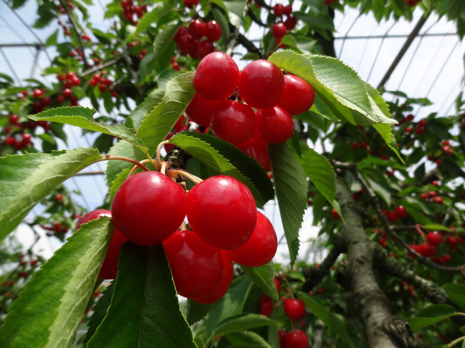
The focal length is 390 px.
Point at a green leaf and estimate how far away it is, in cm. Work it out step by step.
Pixel: (288, 193)
Edges: (283, 143), (293, 262)
Size in the image = √((293 − 283)² + (262 − 143)²) = 119 px
Physical size ≈ 5.2 cm
Distance = focal length × physical size ÷ size in the image = 390 × 5.2 ÷ 119 = 17.0 cm
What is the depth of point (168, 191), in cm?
11.6
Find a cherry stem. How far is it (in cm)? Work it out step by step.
Pixel: (184, 174)
Edges: (168, 171), (203, 180)
Size in the image = √((203 − 168)² + (180 − 171)²) = 36 px
Physical size ≈ 1.3 cm
Distance = focal length × physical size ÷ size in the image = 390 × 1.3 ÷ 36 = 14.1 cm
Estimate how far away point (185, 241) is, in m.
0.125
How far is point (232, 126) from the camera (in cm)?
15.2
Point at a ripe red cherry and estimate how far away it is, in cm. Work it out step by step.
Pixel: (148, 208)
Edges: (118, 229), (179, 186)
Size in the image = √((179 − 118)² + (229 − 186)²) = 75 px
Physical size ≈ 2.2 cm
Distance = focal length × physical size ÷ size in the image = 390 × 2.2 ÷ 75 = 11.4 cm
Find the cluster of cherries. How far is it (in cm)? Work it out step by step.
Pixel: (196, 246)
Edges: (86, 214), (276, 249)
Size in the image = √((276 − 86)² + (249 − 214)²) = 193 px
Physical size ≈ 5.9 cm
Distance = focal length × physical size ÷ size in the image = 390 × 5.9 ÷ 193 = 11.9 cm
